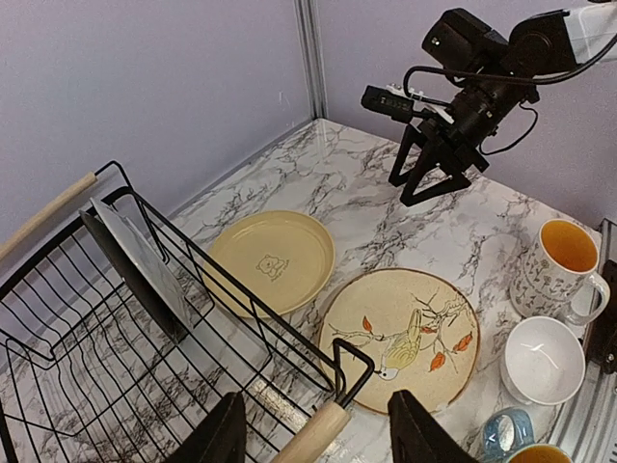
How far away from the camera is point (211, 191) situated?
64.3 cm

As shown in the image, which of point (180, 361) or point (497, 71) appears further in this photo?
point (180, 361)

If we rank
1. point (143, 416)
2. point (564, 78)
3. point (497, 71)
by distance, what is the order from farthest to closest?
point (143, 416), point (497, 71), point (564, 78)

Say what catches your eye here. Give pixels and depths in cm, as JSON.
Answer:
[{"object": "grey plate", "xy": [140, 265], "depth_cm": 28.5}]

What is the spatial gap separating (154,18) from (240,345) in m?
0.543

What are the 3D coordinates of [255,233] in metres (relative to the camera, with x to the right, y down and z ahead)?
(-0.096, -0.007, 0.529)

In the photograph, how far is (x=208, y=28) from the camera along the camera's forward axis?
19.88 inches

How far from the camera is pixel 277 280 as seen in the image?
46.8 cm

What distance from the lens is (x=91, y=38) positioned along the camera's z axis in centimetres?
35.9

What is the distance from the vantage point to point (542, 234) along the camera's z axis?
0.332 meters

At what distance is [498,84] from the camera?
28.2 cm

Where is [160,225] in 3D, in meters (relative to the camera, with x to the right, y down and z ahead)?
(-0.307, -0.026, 0.600)

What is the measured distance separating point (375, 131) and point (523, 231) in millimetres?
424

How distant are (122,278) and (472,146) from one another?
1.244 ft

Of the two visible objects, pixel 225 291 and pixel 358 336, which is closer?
pixel 358 336

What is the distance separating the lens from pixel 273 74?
2.203 feet

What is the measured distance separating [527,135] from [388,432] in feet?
1.779

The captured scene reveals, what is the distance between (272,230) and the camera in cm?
53.1
